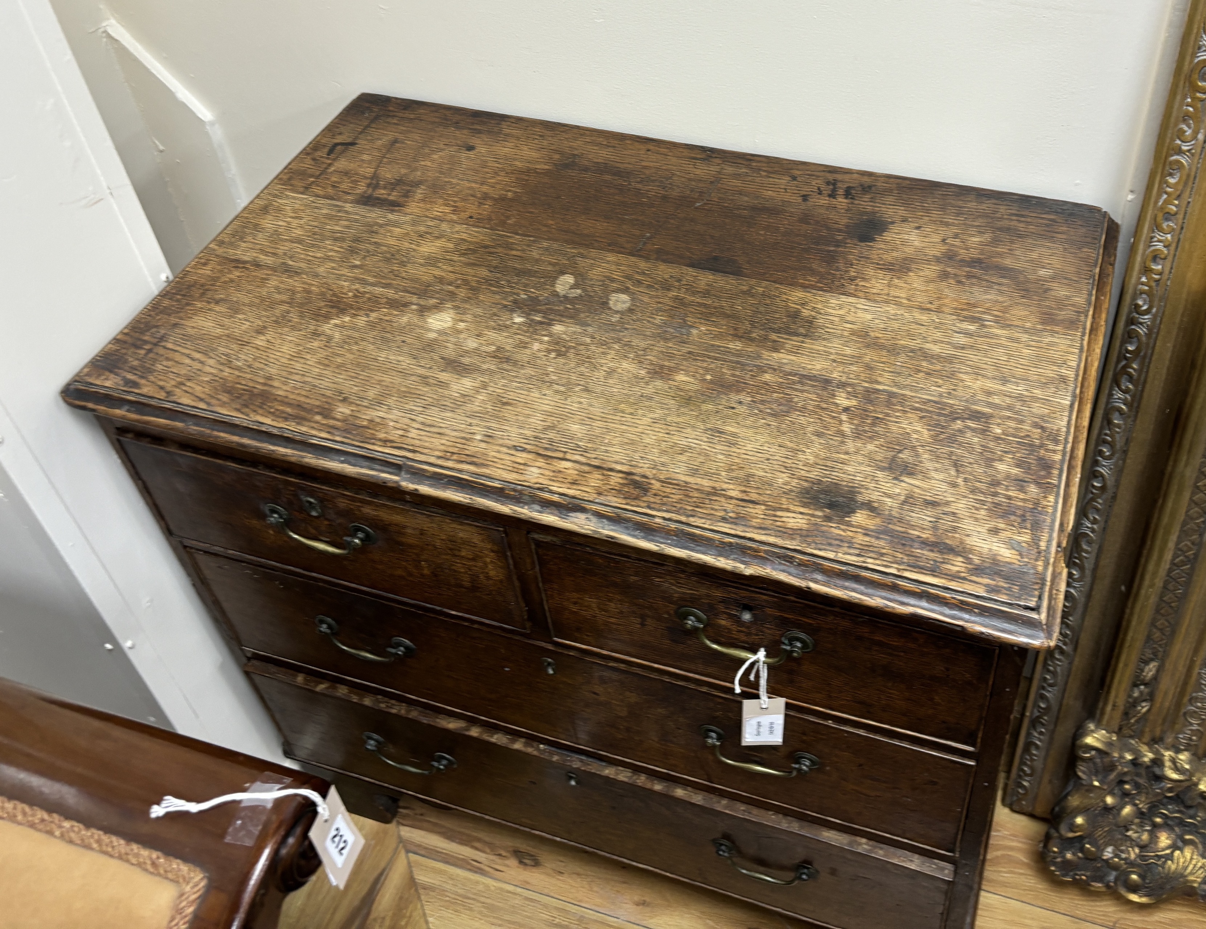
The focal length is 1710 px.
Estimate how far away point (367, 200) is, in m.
1.777
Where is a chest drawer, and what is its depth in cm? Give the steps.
Pixel: (591, 704)
Opposite edges: (199, 571), (959, 812)
Size in pixels = sqrt((959 - 199)**2 + (812 - 571)**2) = 797 px
Real size ~ 79.7 cm
Depth = focal length * real size / size in pixels = 1710 * 79.7 / 797 = 171.0 cm
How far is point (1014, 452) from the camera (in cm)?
146.0
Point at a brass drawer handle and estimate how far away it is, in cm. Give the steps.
Pixel: (788, 639)
Opposite edges: (674, 615), (812, 650)
Size in pixels = sqrt((812 - 674)**2 + (650 - 615)**2) = 142 px
Real size ~ 12.5 cm
Depth = focal length * real size / size in pixels = 1710 * 12.5 / 142 = 150.5 cm
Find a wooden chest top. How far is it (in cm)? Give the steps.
Pixel: (659, 348)
Opposite edges: (174, 283), (1086, 413)
Size in pixels = sqrt((1086 - 174)**2 + (413 - 283)**2) = 921 px
Real size ~ 85.0 cm
Depth = focal length * real size / size in pixels = 1710 * 85.0 / 921 = 157.8 cm
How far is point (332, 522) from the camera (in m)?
1.627
